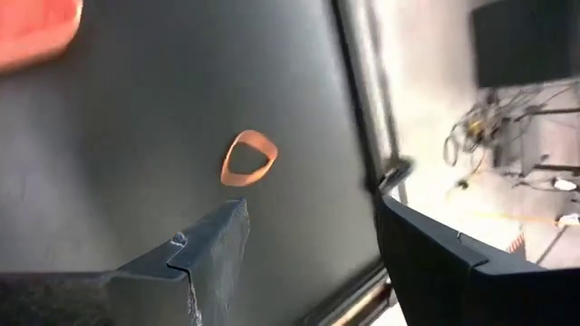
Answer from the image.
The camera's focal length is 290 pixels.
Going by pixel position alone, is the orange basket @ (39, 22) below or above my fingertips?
above

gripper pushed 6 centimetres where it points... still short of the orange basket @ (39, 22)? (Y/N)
Y

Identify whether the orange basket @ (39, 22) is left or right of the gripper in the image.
left

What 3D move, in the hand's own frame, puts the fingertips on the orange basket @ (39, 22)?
left 19.9 centimetres, up 7.8 centimetres and forward 14.6 centimetres

